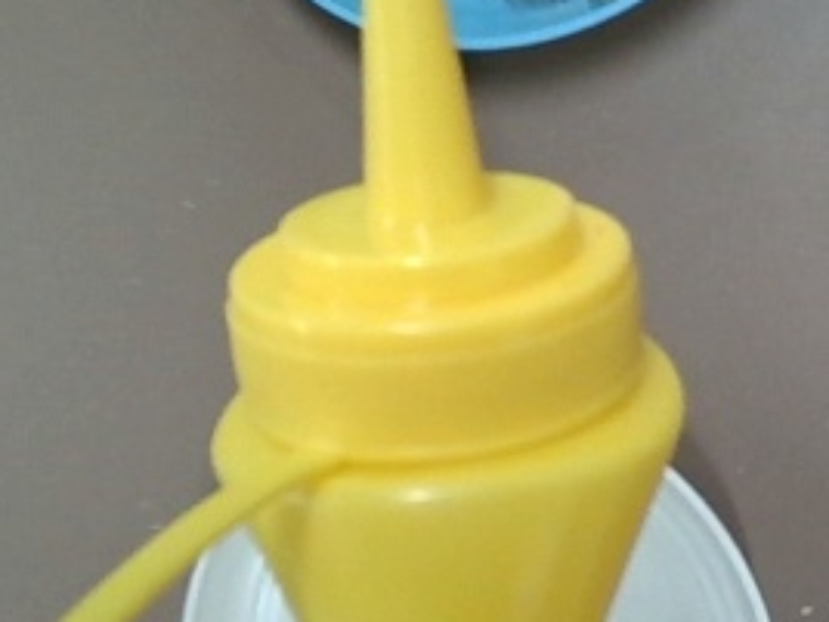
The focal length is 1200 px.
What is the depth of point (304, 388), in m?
0.10
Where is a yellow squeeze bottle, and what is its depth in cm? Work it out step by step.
Pixel: (434, 320)
Edge pixels: (270, 560), (683, 409)
Span in the image = √((683 - 270)² + (560 - 409)²) = 440 px
True span ≈ 4.0 cm
Distance = focal length · true span / span in the image = 1200 · 4.0 / 440 = 10.9 cm
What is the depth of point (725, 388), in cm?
36.7
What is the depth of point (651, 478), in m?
0.11
